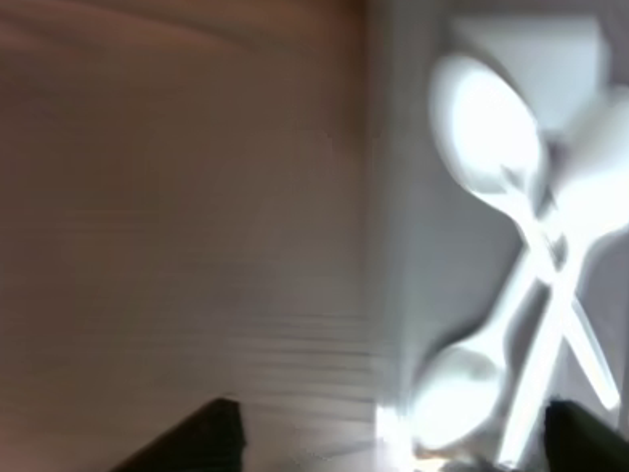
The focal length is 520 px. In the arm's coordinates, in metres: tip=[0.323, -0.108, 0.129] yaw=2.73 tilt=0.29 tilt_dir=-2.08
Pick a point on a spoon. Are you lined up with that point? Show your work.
Spoon: pixel (491, 148)
Going straight down, the gripper lands at: (376, 265)
Gap right in the picture ~ 0.048 m
Gap up in the picture ~ 0.053 m
Picture right, in the arm's axes = (cos(yaw), sin(yaw)) = (cos(2.73), sin(2.73)) = (-0.916, 0.400)
Picture up, in the arm's axes = (-sin(yaw), cos(yaw)) = (-0.400, -0.916)
Move = gap right * picture right + gap up * picture up = 0.048 * (-0.916, 0.400) + 0.053 * (-0.400, -0.916) = (-0.065, -0.029) m
Goal = tip + move = (0.323, -0.108) + (-0.065, -0.029) = (0.258, -0.137) m
Distance to move = sqrt((-0.065)**2 + (-0.029)**2) = 0.071 m
Lined up (within 0.02 m)? 0.071 >= 0.02, so no
